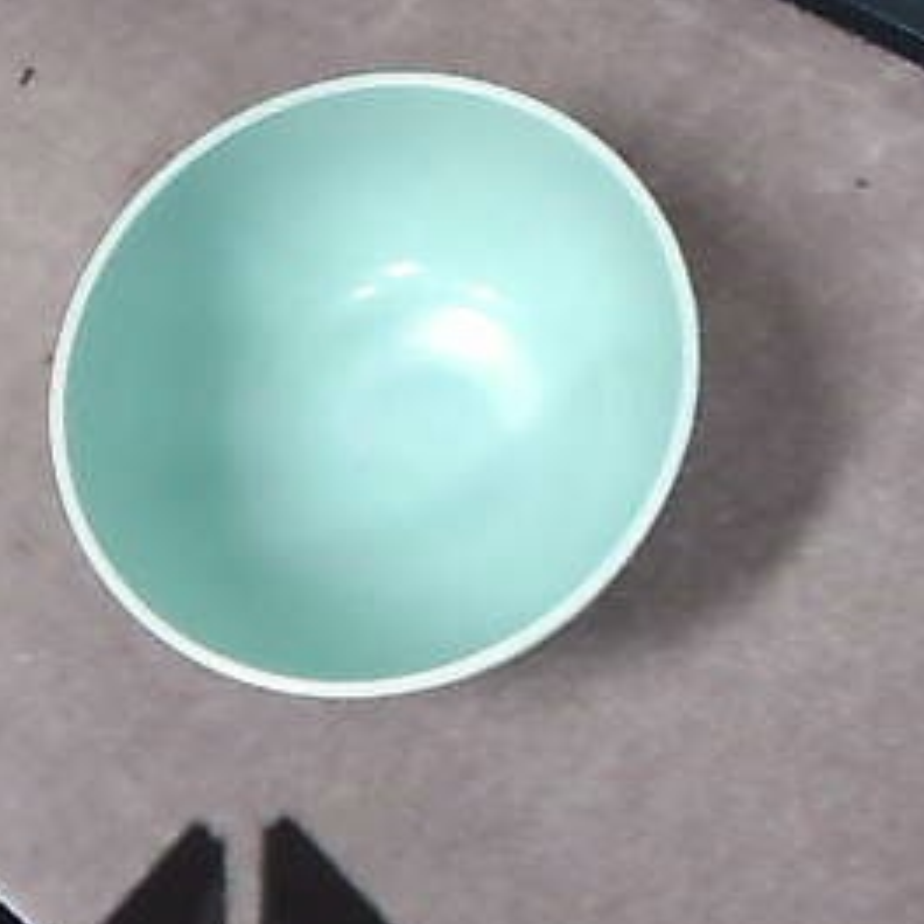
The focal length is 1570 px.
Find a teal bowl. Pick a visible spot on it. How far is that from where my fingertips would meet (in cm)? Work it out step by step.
Where the fingertips would meet: pixel (247, 875), depth: about 12.3 cm
Teal bowl: pixel (379, 386), depth: about 34.0 cm
Forward = object depth - fingertip depth = 34.0 - 12.3 = 21.7 cm
Right of the fingertips: about 3.0 cm
Down from the fingertips: about -5.3 cm
Straight-line distance = sqrt(forward^2 + right^2 + down^2) = sqrt(21.7^2 + 3.0^2 + (-5.3)^2) = 22.5 cm
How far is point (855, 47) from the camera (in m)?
0.33
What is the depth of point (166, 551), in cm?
31.6
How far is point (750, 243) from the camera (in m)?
0.33
